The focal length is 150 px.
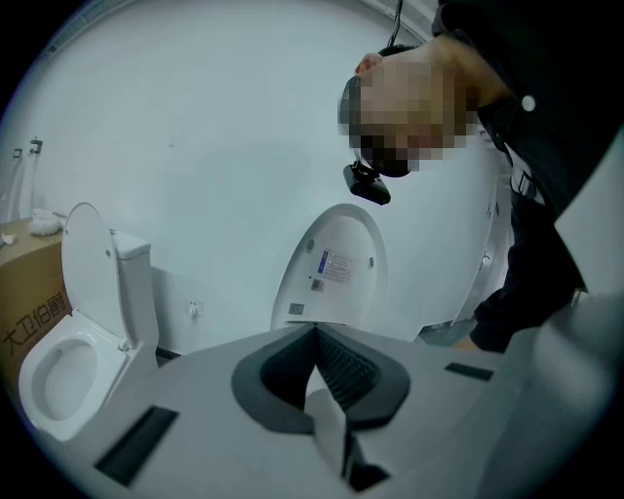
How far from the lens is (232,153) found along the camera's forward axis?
1.337 ft

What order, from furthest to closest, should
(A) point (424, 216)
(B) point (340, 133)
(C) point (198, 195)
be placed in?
(A) point (424, 216) > (B) point (340, 133) > (C) point (198, 195)

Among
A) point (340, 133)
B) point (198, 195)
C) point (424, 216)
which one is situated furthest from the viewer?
point (424, 216)

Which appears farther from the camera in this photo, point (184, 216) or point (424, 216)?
point (424, 216)

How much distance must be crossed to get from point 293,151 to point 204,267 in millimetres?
532

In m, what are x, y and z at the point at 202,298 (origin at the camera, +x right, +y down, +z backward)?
(-0.445, 0.199, -0.510)

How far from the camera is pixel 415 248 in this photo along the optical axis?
723 millimetres

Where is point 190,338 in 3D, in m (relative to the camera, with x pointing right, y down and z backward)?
(-0.584, 0.431, -0.534)

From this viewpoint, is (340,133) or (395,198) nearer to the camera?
(340,133)

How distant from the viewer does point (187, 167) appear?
1.232ft

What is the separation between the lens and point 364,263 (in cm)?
55.1

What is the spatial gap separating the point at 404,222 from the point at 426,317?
94.9cm

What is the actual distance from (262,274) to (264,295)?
0.096 metres

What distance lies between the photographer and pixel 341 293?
54.1 cm

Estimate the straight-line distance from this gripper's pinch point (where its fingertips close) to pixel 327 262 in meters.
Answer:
0.403

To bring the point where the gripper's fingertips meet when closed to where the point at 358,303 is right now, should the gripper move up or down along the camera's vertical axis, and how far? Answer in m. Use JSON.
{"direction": "down", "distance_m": 0.166}

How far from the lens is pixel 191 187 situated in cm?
39.9

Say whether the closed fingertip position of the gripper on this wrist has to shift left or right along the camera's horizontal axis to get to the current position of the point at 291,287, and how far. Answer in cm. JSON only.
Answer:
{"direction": "left", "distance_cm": 7.3}

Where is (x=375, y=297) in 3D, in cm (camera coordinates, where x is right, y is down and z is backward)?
(27.7, 20.2, -58.0)

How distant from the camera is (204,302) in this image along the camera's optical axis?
1.692 ft

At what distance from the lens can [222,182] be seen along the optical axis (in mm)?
425

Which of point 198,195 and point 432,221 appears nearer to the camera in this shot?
point 198,195

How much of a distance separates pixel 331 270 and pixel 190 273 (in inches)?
21.09

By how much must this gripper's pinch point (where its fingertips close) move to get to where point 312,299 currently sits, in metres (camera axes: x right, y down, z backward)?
(-0.002, 0.122, -0.398)

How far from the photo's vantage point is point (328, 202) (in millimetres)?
532

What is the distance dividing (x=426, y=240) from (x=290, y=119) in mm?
919

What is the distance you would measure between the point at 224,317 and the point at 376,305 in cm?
65.8
